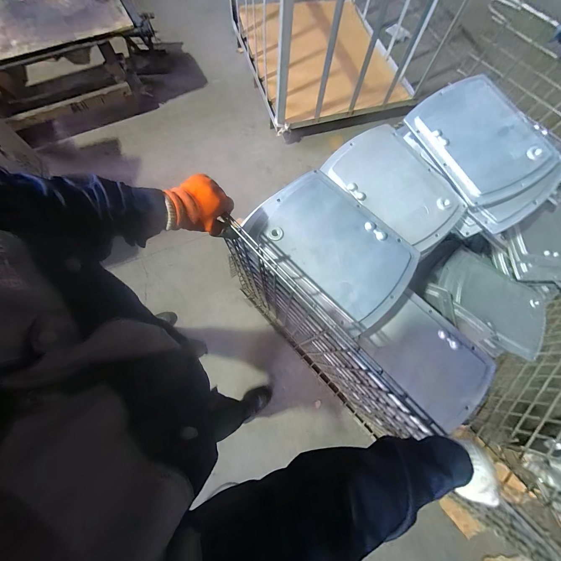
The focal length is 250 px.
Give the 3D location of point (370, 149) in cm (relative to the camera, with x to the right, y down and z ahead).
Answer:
(25.2, -36.5, 70.7)

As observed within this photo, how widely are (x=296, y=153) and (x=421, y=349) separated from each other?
1553 mm

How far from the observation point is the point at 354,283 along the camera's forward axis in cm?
58.1

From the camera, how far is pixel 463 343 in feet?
2.076

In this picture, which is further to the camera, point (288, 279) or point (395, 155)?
point (395, 155)

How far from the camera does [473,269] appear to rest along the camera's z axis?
3.127 ft

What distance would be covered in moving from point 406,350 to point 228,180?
159.5cm

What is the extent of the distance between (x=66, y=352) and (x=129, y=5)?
286.0 centimetres

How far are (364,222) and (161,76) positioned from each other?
7.731 ft

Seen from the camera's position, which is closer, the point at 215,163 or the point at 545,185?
the point at 545,185

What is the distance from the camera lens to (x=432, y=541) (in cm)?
118.5

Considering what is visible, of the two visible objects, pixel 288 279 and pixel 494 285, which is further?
pixel 494 285

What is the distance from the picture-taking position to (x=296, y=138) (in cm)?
174.5

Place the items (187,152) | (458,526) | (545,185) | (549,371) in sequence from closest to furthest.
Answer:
1. (545,185)
2. (549,371)
3. (458,526)
4. (187,152)

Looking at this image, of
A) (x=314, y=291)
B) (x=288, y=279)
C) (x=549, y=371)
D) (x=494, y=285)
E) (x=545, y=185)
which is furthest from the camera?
(x=494, y=285)

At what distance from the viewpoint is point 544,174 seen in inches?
26.67

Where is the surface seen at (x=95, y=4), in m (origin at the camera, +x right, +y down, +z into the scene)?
(-1.086, -1.619, 1.483)

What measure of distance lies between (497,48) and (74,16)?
202.8 cm

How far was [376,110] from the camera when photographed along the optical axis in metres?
1.710

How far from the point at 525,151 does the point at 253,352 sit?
119.3 cm

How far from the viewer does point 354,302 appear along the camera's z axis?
57.3 centimetres

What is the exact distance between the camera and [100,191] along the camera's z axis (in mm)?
388

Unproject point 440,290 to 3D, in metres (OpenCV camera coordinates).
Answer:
(0.506, 0.032, 0.798)
